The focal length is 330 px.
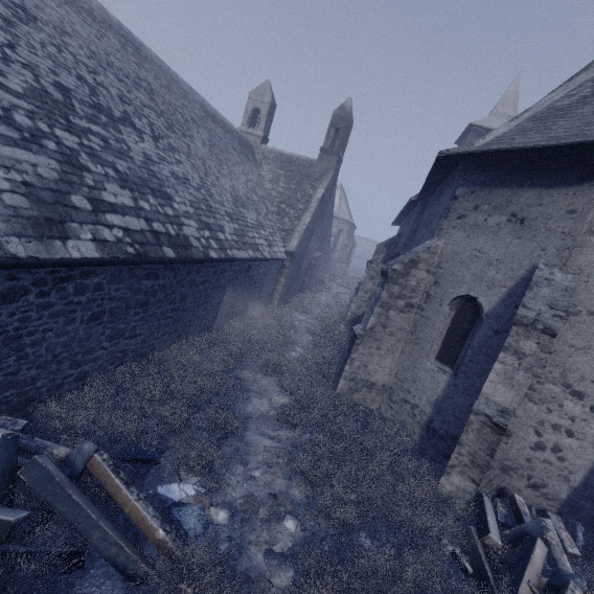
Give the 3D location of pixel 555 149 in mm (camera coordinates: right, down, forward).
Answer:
(5089, -2898, 6526)

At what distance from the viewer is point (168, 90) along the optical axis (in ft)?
43.8

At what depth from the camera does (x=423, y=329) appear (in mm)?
8825

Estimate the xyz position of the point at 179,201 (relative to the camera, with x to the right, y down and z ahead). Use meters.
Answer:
(-3.15, -2.57, 9.16)

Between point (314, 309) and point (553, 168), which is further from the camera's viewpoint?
point (314, 309)

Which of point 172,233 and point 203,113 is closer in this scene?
point 172,233

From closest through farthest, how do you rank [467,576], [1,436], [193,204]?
[1,436], [467,576], [193,204]

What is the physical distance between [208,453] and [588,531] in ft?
25.4

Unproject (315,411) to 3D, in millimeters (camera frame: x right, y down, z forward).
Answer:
(457, 2785, 8039)

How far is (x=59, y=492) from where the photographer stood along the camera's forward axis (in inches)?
155

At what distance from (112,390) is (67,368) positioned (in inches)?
33.5

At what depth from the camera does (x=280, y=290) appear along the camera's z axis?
1723 centimetres

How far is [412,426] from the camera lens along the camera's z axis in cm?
853

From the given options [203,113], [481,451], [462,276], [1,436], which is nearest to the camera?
[1,436]

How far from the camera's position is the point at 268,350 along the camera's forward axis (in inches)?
448

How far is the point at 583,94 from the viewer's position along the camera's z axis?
24.2 ft

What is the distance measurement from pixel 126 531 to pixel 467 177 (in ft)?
32.4

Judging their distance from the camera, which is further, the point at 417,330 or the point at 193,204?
the point at 193,204

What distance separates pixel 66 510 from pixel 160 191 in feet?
22.6

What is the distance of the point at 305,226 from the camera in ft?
60.0

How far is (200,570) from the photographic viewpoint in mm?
3844

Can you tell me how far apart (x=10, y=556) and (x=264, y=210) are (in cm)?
1580

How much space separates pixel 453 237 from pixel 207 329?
7.85m
